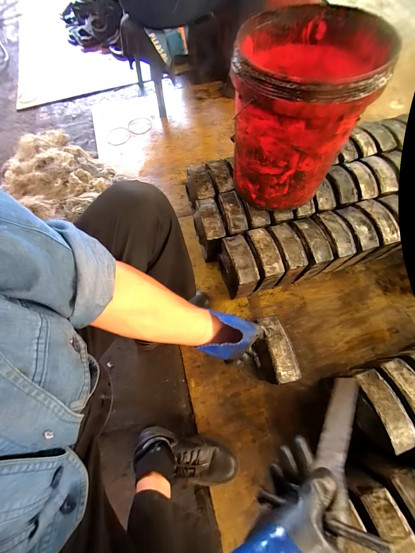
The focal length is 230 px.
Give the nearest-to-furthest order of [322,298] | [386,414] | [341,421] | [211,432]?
[341,421], [386,414], [211,432], [322,298]

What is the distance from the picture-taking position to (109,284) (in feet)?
0.922

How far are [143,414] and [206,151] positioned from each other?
109.8 centimetres

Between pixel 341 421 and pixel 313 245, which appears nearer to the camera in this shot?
pixel 341 421

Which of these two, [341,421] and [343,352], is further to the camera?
[343,352]

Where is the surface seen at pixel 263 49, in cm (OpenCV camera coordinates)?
(13.6, -55.2, 55.0)

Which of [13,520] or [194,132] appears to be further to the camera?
[194,132]

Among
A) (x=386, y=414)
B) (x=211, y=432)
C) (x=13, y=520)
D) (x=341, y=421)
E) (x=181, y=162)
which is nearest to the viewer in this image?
(x=13, y=520)

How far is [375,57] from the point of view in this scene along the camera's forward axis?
1.518 feet

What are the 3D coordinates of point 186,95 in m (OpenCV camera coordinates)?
(-0.116, -0.990, 1.237)

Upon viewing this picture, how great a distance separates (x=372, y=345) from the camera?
72.5 cm

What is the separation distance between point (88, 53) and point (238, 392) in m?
2.309

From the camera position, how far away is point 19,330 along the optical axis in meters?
0.189

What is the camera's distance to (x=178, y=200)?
98.7cm

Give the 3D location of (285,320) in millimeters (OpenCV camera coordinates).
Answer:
(263, 148, 766)

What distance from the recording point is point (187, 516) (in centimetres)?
43.9

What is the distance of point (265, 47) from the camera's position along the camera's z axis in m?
0.550

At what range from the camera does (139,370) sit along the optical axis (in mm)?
708

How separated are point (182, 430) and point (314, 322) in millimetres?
532

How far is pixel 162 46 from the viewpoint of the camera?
3.215 feet

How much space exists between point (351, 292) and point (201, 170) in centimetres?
68.2

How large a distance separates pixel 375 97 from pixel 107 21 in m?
1.819

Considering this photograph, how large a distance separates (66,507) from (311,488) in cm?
30.8
